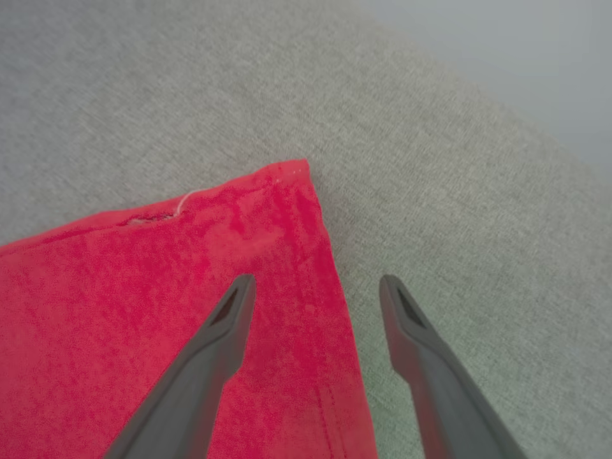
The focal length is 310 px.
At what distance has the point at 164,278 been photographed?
0.465ft

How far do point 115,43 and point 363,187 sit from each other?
0.157 m

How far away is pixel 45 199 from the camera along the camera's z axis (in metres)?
0.147

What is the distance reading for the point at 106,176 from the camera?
0.152m

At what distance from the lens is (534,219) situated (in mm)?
171

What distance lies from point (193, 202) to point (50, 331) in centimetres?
8.2

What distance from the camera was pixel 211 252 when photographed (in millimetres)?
145

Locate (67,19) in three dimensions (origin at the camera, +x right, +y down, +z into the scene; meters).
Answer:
(-0.134, -0.118, 0.173)

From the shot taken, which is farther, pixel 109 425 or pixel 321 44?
pixel 321 44

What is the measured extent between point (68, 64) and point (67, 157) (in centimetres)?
5.5

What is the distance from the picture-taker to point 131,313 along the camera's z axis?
0.139 metres

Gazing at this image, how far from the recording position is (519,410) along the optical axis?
0.145 meters

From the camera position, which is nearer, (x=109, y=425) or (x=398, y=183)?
(x=109, y=425)

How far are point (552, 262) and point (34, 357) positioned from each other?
0.834ft

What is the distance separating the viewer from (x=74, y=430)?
5.03 inches

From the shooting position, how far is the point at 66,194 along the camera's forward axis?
0.488 ft

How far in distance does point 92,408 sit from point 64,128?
132mm

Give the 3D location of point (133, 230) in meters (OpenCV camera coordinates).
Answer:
(-0.078, 0.000, 0.144)

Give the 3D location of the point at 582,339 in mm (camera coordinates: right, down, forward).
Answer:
(144, 58, 157)

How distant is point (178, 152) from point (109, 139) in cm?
3.5
